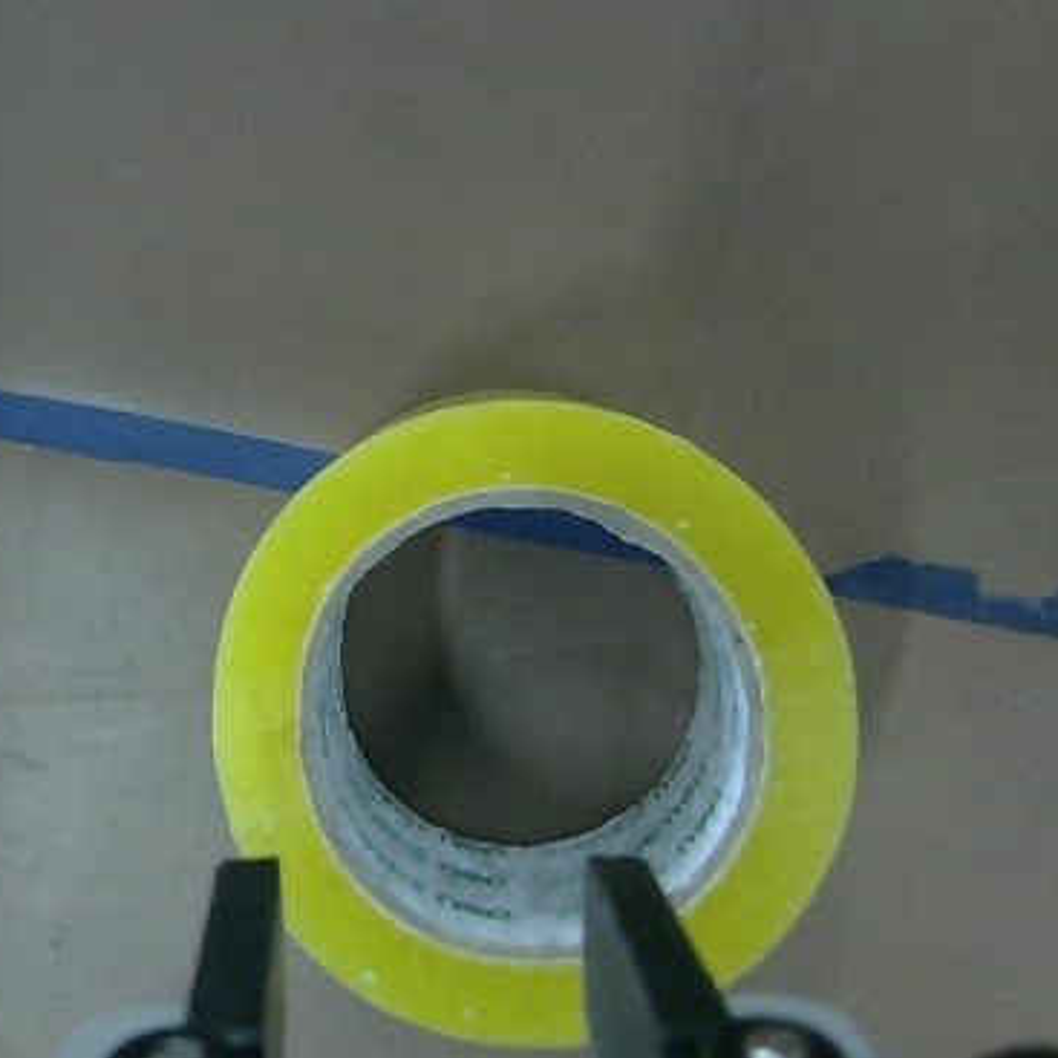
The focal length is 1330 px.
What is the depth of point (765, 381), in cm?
26.5
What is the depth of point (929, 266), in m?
0.260
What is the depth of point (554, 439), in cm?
22.0
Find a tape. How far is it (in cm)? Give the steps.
Position in the image: (445, 926)
Opposite edges: (236, 831), (825, 597)
Size in the image = √((825 - 236)² + (831 - 597)²) = 634 px
Real size ≈ 10.7 cm
Depth = focal length × real size / size in the image = 1330 × 10.7 / 634 = 22.4 cm
